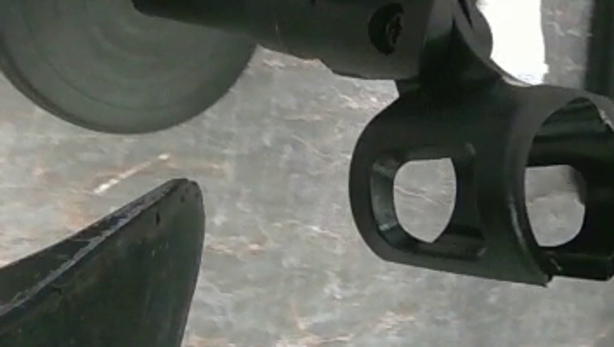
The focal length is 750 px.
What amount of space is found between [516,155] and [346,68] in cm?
6.3

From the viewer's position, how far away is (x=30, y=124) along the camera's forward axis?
0.303 m

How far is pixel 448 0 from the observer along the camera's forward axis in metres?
0.154

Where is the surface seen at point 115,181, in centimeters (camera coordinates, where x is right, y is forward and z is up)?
(-7.7, 32.7, -0.2)

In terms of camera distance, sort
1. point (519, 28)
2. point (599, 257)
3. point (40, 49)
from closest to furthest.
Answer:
point (599, 257) → point (40, 49) → point (519, 28)

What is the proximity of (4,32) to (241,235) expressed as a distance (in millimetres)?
139

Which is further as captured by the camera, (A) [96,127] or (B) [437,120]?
(A) [96,127]

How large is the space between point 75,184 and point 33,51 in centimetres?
5.8

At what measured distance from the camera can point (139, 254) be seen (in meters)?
0.125

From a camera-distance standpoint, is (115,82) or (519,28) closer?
(115,82)

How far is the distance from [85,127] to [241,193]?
0.271ft

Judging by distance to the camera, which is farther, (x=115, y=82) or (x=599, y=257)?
(x=115, y=82)

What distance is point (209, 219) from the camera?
0.355 metres

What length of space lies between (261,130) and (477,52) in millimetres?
212

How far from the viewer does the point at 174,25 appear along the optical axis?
308 millimetres

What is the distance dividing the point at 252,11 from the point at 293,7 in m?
0.026

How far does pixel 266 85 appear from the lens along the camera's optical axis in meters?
0.353

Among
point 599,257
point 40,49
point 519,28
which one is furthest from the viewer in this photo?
point 519,28

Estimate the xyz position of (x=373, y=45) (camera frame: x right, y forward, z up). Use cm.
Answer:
(1.5, 16.2, 2.8)

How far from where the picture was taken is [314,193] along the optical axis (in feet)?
1.256

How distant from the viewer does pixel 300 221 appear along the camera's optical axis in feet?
1.256

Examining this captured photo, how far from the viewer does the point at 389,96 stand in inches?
15.51

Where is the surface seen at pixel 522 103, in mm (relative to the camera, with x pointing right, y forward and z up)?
(38, 127, 12)
